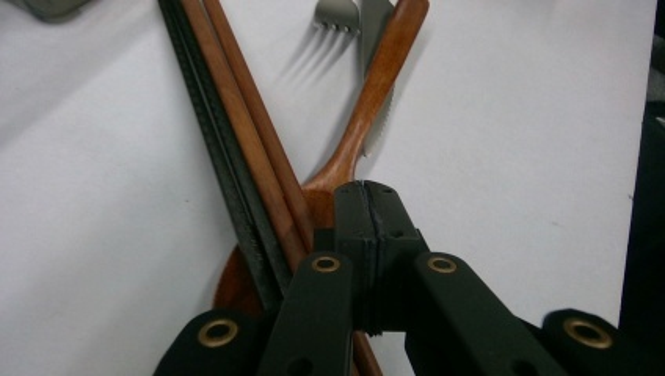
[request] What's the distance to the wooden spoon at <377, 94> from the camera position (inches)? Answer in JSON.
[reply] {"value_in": 5.5}
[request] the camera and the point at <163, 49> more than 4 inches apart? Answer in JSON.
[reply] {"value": true}
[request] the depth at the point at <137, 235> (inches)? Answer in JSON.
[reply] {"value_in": 4.8}
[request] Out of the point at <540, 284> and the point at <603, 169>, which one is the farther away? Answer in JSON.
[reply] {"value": "point at <603, 169>"}
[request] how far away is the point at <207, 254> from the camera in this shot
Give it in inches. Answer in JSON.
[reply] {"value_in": 4.8}
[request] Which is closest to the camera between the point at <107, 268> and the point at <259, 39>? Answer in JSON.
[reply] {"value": "point at <107, 268>"}
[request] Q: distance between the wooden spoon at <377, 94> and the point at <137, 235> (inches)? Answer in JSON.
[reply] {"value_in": 4.2}
